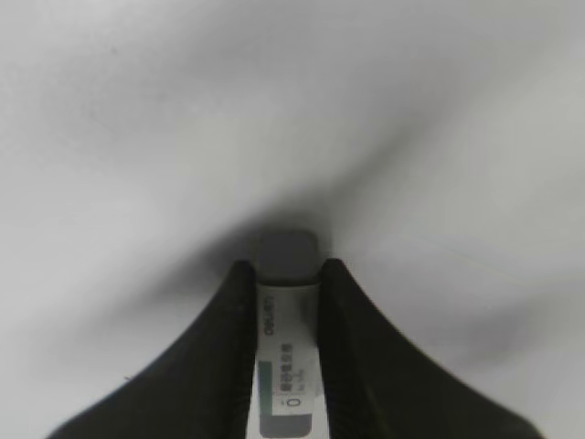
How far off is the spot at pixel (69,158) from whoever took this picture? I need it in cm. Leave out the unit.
10.7

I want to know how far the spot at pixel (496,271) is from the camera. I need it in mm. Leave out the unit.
125

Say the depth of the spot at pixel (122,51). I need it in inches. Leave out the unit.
3.8

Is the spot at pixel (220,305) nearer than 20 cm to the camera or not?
yes

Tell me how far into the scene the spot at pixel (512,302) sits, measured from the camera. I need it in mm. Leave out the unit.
130

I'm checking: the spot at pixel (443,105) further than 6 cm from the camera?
yes

